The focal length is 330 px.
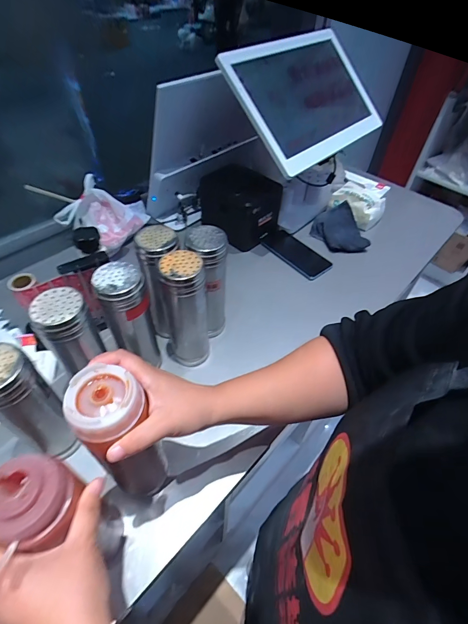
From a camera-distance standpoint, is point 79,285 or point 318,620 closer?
point 318,620

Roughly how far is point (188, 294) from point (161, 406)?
172 mm

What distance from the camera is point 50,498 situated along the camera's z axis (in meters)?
0.249

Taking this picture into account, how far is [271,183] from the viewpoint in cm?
76.0

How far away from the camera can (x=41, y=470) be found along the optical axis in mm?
254

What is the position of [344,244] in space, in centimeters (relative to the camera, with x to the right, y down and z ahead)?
(25.1, -15.3, 76.1)

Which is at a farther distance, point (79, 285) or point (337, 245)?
point (337, 245)

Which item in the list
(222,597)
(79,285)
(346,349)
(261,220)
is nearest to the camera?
(346,349)

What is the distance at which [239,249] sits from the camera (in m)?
0.774

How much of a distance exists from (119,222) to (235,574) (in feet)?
3.573

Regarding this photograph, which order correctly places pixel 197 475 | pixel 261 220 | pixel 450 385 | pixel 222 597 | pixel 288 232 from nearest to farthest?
pixel 450 385, pixel 197 475, pixel 261 220, pixel 288 232, pixel 222 597

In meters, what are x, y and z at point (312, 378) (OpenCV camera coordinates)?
(0.086, 0.073, 0.367)

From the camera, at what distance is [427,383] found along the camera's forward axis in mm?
232

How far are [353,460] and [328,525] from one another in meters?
0.048

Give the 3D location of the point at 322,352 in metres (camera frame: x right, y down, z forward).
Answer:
(0.102, 0.046, 0.384)

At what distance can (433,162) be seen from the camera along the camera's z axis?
1.634 metres

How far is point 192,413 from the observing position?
0.321 metres

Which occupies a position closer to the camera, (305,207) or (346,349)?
(346,349)

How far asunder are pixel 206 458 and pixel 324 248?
526mm

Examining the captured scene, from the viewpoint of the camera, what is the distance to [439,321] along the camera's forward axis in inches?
10.71

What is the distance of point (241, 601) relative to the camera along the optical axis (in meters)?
1.009

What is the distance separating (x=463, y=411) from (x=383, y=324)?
0.561ft
